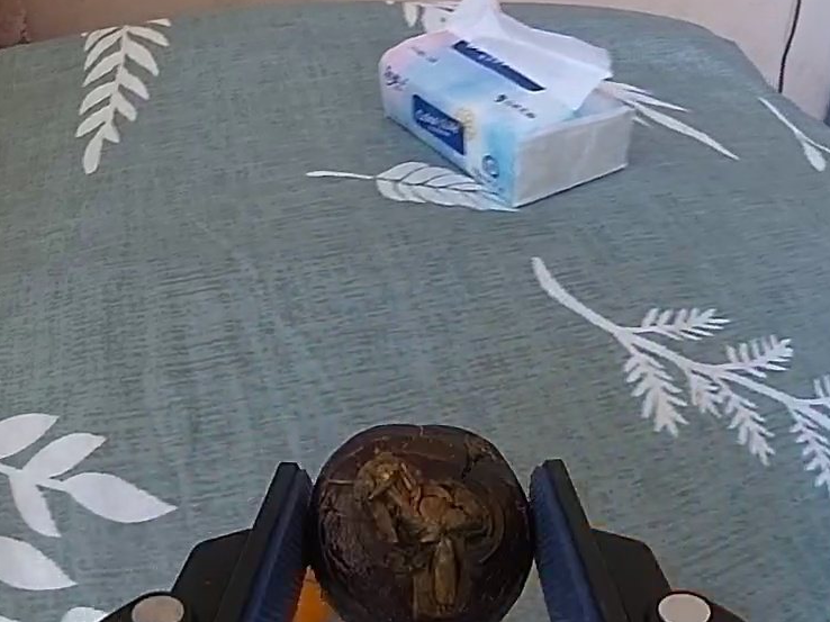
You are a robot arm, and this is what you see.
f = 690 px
1. Which side of the image has the leaf-print cloth @ column 737, row 330 in it, left or right?
(A) left
(B) right
B
2. To push the leaf-print cloth @ column 737, row 330 off the nearer of the photo's left and right edges, which side of it do I poke, right or left?
(A) left
(B) right
A
